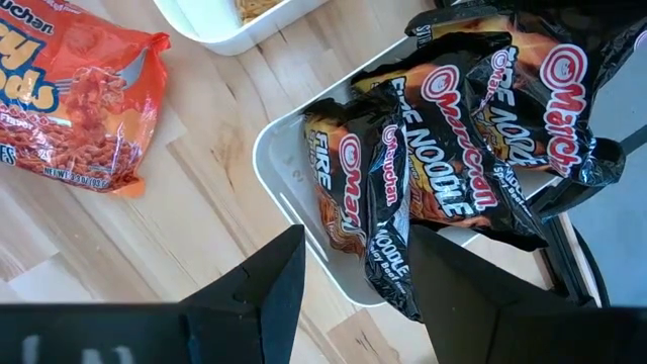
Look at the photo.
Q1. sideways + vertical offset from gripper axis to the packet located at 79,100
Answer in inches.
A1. Left: 6.3 in, up: 1.3 in.

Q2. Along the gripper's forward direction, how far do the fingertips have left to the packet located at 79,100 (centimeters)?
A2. About 10.3 cm.

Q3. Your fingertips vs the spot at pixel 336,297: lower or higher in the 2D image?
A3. Higher.

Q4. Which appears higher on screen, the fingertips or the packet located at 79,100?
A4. The packet located at 79,100.

